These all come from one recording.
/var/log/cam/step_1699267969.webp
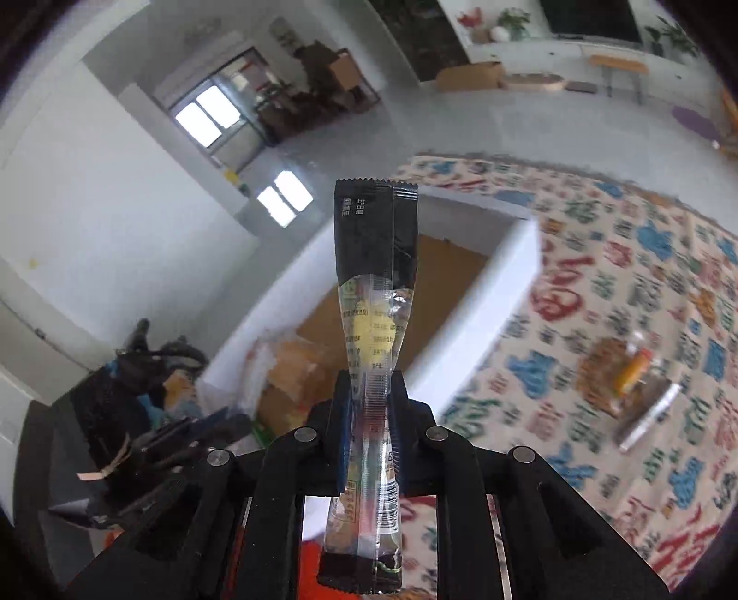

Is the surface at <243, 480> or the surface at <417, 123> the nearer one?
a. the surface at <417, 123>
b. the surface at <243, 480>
b
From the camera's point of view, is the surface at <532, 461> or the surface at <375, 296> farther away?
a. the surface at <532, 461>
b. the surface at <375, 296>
b
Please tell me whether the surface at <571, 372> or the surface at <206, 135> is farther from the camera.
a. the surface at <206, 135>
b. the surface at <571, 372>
a
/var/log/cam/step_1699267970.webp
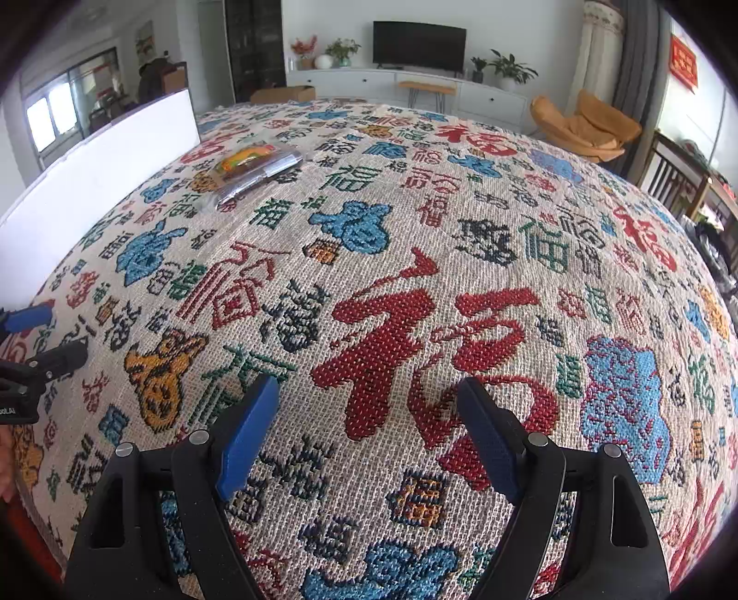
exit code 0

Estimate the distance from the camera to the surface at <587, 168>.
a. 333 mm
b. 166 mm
a
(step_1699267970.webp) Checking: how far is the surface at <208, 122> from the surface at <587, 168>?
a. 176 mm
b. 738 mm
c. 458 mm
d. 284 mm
b
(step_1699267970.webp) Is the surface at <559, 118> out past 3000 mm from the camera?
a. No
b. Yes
a
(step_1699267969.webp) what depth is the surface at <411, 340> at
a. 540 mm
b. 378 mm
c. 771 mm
b
